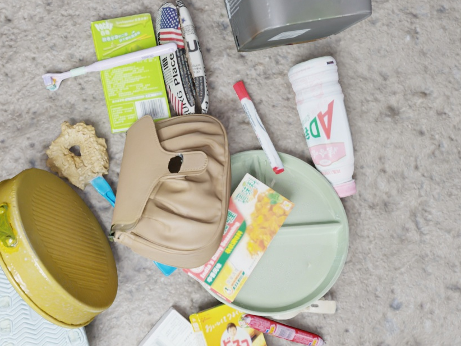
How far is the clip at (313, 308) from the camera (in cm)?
73.3
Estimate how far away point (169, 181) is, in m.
0.61
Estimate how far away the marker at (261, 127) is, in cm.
72.8
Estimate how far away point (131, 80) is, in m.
0.71
